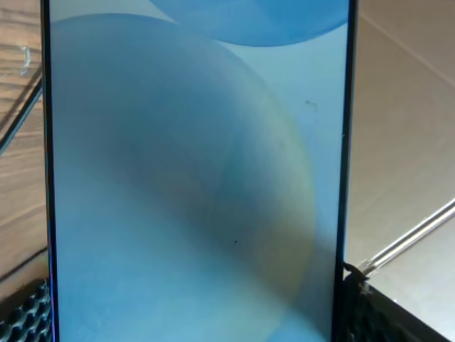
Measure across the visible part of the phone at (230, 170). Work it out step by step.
Physical size ≈ 6.6 cm
Opposite edges: (50, 170), (347, 170)
Apparent size = 347 - 50 = 297 px
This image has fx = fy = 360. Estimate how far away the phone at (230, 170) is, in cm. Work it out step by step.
Distance = focal length · physical size / apparent size = 360 · 6.6 / 297 = 8.0 cm
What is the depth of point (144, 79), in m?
0.07
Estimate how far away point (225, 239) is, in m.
0.08
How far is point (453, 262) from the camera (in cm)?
76.9
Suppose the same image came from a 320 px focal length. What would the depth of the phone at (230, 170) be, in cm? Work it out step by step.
Distance = focal length · physical size / apparent size = 320 · 6.6 / 297 = 7.1 cm
